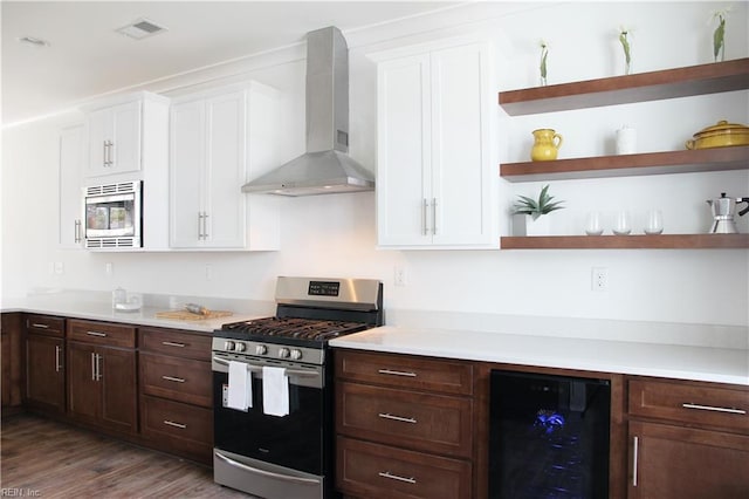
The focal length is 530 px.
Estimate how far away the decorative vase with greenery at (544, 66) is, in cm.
277.9
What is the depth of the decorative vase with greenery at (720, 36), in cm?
238.2
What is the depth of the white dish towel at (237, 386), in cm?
289.6
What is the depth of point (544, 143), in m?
2.682
